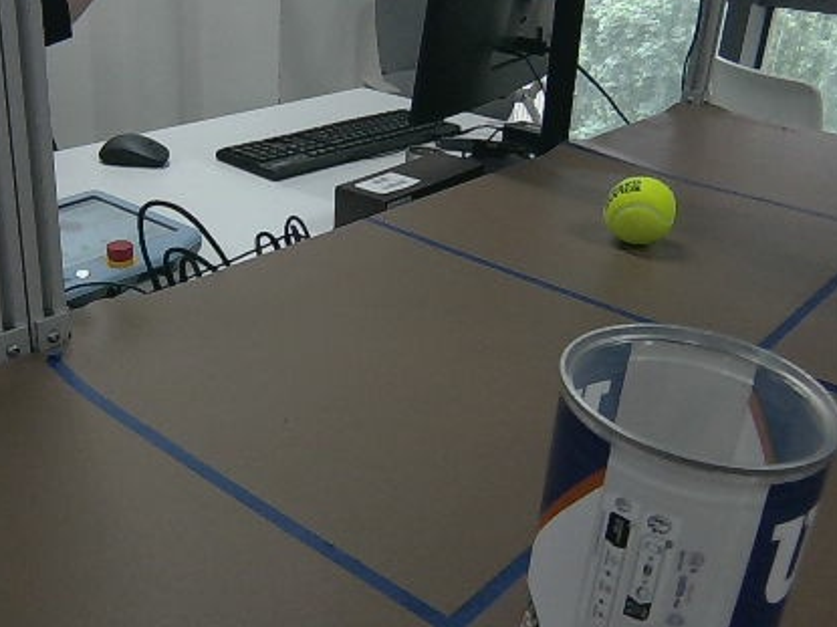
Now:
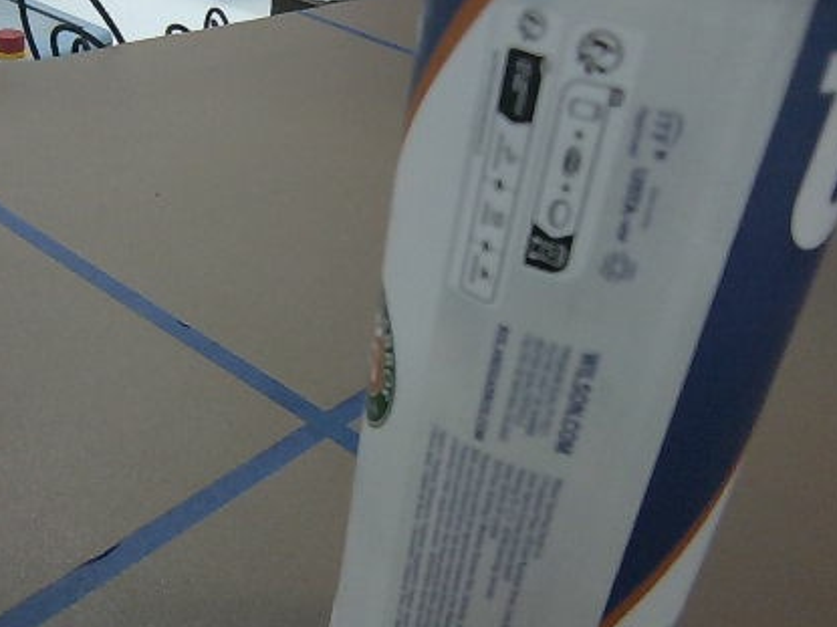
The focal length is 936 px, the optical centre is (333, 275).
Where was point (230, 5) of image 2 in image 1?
[296, 190]
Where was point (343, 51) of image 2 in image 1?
[411, 260]
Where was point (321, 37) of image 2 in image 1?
[390, 246]
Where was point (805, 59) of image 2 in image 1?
[762, 530]
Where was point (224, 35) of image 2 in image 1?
[310, 249]
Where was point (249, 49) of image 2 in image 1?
[332, 263]
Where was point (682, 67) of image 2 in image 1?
[701, 532]
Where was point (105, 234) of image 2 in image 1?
[254, 462]
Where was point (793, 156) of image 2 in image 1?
[761, 568]
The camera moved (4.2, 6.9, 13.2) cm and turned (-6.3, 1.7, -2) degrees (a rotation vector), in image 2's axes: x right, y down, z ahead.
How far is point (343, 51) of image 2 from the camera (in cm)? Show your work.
In image 1: (411, 260)
Lens distortion: small
Corrected for the turn = (411, 260) rotated by (6.3, -1.7, 2) degrees = (386, 159)
Disparity in y = 159 - 51 = 108 px
Pixels from centre = 159 - 275 = -116 px
Depth = (focal length * move down - pixels from centre * move ahead) / disparity = (936 * 6.9 - (-116) * 13.2) / 108 = (6458.4 - (-1531.2)) / 108 = 7989.6 / 108 = 74.0 cm
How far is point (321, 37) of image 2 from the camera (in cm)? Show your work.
In image 1: (390, 246)
Lens distortion: small
Corrected for the turn = (390, 246) rotated by (6.3, -1.7, 2) degrees = (365, 144)
Disparity in y = 144 - 37 = 107 px
Pixels from centre = 144 - 275 = -131 px
Depth = (focal length * move down - pixels from centre * move ahead) / disparity = (936 * 6.9 - (-131) * 13.2) / 107 = (6458.4 - (-1729.2)) / 107 = 8187.6 / 107 = 76.5 cm
